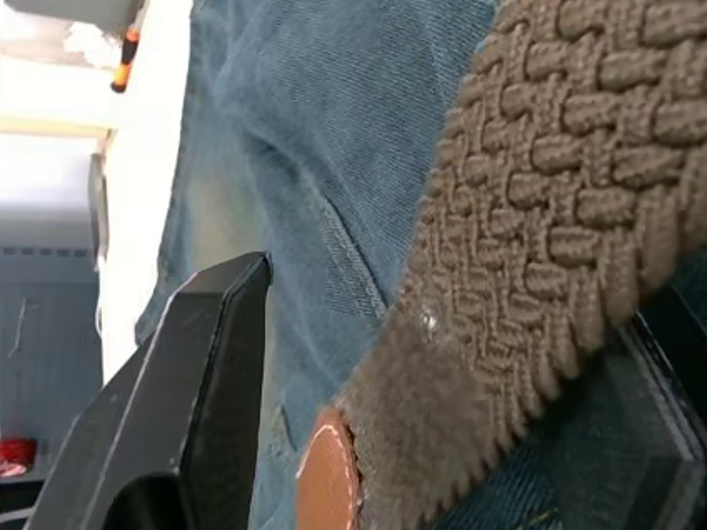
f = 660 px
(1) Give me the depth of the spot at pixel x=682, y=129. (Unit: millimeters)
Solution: 56
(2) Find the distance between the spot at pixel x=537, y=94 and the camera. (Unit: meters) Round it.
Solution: 0.07
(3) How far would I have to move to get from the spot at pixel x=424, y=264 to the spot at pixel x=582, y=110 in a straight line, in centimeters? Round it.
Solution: 3
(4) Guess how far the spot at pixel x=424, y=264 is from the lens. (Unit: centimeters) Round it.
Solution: 9
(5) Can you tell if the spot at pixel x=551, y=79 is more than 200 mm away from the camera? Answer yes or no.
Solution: no
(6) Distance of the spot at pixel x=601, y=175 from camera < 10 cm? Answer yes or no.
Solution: yes
